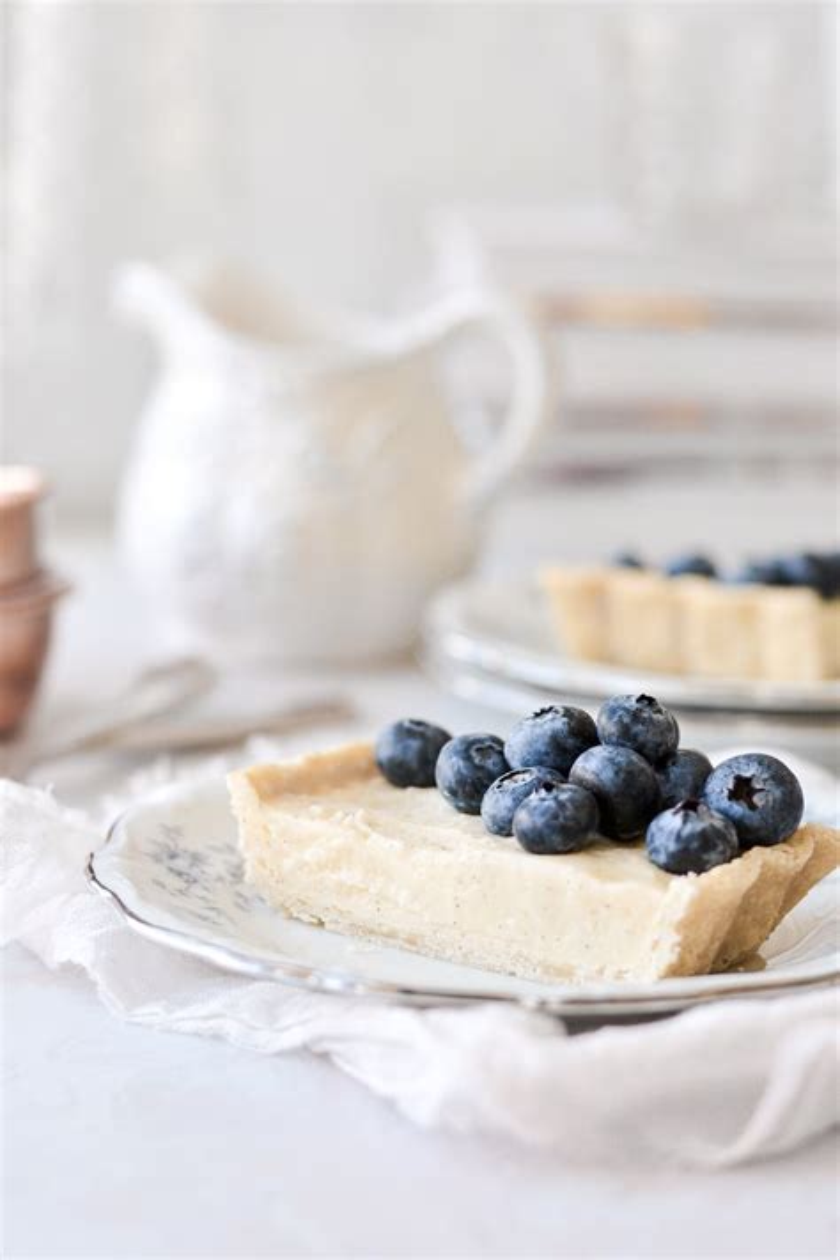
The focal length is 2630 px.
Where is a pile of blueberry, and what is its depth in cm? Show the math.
Pixel: (603, 784)
Endpoints: (376, 752), (801, 812)
Size in pixels = sqrt((801 - 376)**2 + (812 - 752)**2) = 429 px
True size ~ 7.9 cm
Depth = focal length * true size / size in pixels = 2630 * 7.9 / 429 = 48.4 cm
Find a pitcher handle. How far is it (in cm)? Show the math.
Pixel: (521, 385)
Endpoints: (491, 495), (500, 295)
Size in pixels = sqrt((500 - 491)**2 + (495 - 295)**2) = 200 px
True size ~ 5.9 cm
Depth = focal length * true size / size in pixels = 2630 * 5.9 / 200 = 77.6 cm
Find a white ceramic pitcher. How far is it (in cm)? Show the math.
Pixel: (305, 466)
Endpoints: (124, 552), (543, 357)
Size in pixels = sqrt((543 - 124)**2 + (552 - 357)**2) = 462 px
True size ~ 13.3 cm
Depth = focal length * true size / size in pixels = 2630 * 13.3 / 462 = 75.7 cm
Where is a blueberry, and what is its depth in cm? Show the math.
Pixel: (755, 798)
Endpoints: (716, 768), (794, 828)
Size in pixels = sqrt((794 - 716)**2 + (828 - 768)**2) = 98 px
True size ~ 1.8 cm
Depth = focal length * true size / size in pixels = 2630 * 1.8 / 98 = 48.3 cm
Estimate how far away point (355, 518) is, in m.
0.75
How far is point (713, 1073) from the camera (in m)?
0.44
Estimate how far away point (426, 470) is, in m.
0.77
